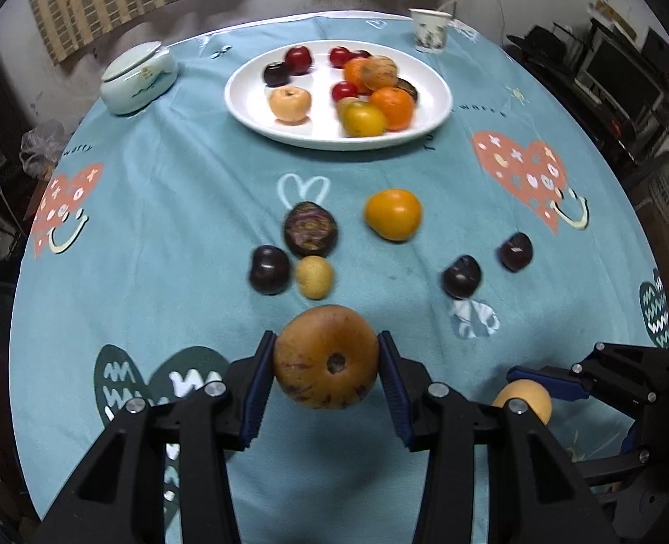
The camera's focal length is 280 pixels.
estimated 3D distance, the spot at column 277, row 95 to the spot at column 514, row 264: 264 mm.
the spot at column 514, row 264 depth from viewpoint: 191 mm.
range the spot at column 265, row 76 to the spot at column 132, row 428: 353 mm.
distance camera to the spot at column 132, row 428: 52 mm.
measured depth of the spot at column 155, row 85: 272 mm.
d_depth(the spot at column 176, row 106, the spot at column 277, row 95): 49 mm.
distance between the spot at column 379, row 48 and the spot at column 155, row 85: 330 mm.
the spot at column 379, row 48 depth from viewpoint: 293 mm.
